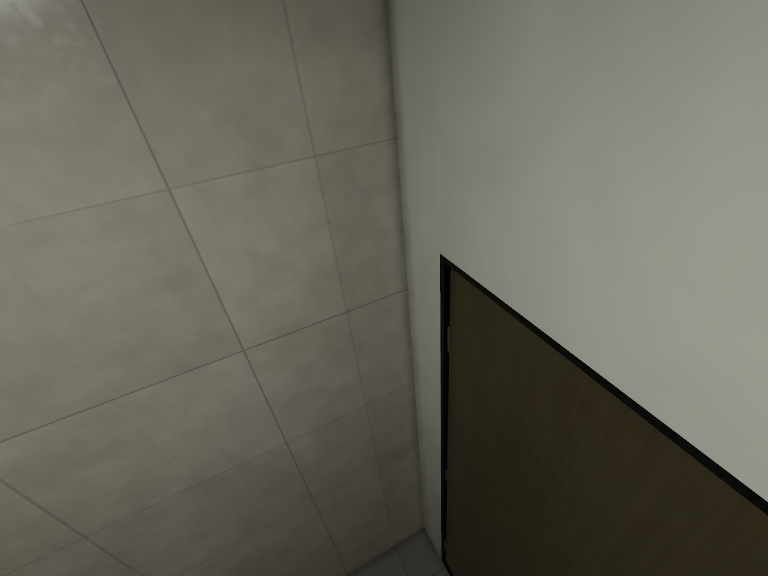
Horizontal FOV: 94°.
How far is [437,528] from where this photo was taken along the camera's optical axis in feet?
6.08

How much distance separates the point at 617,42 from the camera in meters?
0.36

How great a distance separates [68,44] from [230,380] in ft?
2.53

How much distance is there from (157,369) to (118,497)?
0.47m

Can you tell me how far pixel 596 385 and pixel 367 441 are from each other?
106.7 cm

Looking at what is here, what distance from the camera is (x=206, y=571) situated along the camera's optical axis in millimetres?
1392

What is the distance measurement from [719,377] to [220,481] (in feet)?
4.31

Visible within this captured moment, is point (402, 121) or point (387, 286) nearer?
point (402, 121)

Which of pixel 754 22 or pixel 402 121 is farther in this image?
pixel 402 121

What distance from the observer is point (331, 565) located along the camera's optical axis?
1859 mm

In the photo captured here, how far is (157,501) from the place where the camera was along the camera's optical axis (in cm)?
109.4

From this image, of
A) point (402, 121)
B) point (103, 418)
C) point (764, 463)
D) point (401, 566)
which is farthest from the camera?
point (401, 566)

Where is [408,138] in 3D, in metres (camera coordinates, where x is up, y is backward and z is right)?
(0.337, -0.804, 0.055)

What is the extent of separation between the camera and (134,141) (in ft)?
2.09

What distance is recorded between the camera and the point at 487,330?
2.626 ft

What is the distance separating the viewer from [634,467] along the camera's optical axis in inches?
21.55

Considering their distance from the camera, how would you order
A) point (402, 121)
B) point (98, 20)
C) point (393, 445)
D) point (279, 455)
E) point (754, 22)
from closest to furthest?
point (754, 22)
point (98, 20)
point (402, 121)
point (279, 455)
point (393, 445)

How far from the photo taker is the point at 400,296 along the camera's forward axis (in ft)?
3.66

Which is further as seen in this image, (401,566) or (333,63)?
(401,566)

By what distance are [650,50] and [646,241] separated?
7.46 inches

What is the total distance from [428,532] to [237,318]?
193.1 cm

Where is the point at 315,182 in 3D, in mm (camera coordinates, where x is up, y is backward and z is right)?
(242, -817, -157)

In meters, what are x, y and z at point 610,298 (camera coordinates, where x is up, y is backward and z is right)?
(-0.014, -0.469, 0.298)
